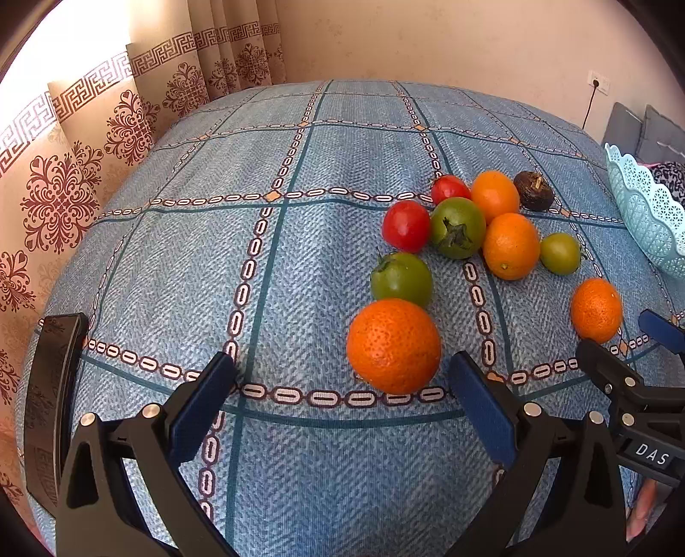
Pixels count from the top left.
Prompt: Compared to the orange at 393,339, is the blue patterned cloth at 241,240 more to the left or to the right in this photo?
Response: left

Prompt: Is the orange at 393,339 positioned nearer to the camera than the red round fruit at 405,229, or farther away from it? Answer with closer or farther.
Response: closer

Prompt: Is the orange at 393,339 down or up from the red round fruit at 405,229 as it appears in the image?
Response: down

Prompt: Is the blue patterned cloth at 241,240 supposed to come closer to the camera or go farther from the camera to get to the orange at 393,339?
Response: closer

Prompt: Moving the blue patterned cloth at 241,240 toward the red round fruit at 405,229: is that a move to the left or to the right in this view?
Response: right

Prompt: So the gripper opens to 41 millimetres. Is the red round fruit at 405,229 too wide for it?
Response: no

